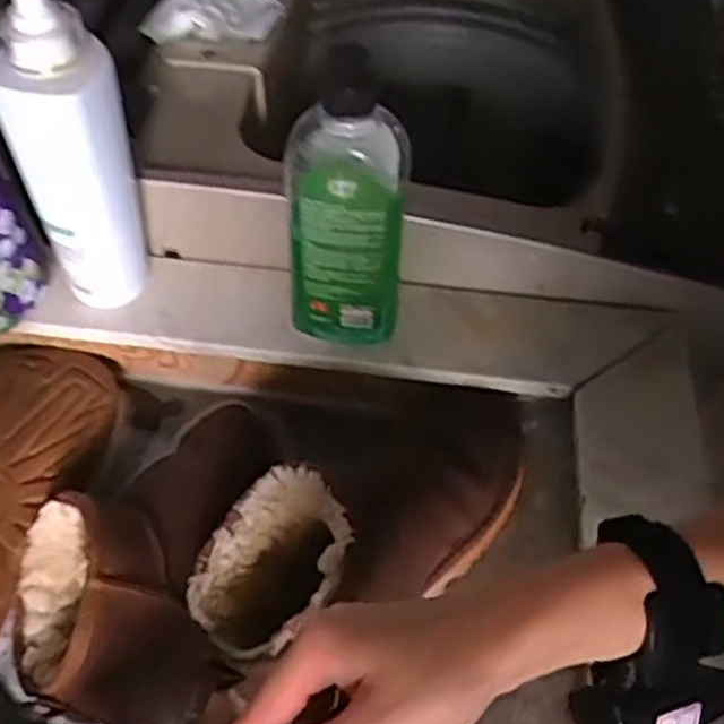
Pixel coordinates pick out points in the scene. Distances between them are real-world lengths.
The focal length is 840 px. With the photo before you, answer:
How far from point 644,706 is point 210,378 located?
0.38 meters

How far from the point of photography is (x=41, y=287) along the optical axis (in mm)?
586

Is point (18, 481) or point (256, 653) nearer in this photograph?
point (256, 653)

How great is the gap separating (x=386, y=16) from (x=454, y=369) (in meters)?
0.61

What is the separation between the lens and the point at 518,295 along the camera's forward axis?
62.7cm

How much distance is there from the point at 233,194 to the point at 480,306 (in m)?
0.20

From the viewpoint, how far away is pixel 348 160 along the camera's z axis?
0.46 metres

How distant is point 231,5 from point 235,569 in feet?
1.56

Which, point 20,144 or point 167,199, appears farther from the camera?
point 167,199

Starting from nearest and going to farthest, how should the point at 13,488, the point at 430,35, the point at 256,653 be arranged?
the point at 256,653
the point at 13,488
the point at 430,35

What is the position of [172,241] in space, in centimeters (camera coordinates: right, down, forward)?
(-14.4, -9.1, 63.0)

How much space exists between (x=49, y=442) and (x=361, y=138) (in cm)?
29.7

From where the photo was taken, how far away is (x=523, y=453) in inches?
22.75

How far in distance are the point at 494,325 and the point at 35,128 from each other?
331 millimetres

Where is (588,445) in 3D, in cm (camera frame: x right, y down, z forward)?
(14.1, 5.2, 53.1)

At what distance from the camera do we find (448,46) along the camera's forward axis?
1.03 m

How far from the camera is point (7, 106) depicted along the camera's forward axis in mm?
467

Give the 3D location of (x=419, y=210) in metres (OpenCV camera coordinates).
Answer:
(0.040, -0.107, 0.593)

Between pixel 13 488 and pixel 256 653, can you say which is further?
pixel 13 488

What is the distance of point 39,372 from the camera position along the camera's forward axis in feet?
2.00

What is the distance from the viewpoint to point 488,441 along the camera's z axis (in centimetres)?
58.3

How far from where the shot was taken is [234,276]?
625 millimetres

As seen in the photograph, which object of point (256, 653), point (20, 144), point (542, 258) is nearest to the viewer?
point (256, 653)
